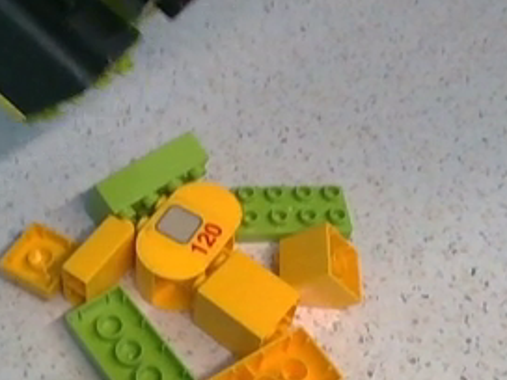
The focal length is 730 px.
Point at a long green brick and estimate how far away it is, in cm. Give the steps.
Position in the image: (131, 192)
Opposite edges: (94, 217), (202, 148)
Size in pixels = √((202 - 94)² + (217 - 148)²) = 128 px
Actual size ≈ 6.9 cm
Depth = focal length × actual size / size in pixels = 730 × 6.9 / 128 = 39.4 cm
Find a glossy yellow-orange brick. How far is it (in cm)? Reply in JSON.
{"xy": [289, 379], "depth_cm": 32.0}
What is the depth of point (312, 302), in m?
0.366
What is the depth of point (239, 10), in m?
0.528
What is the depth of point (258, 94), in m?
0.471
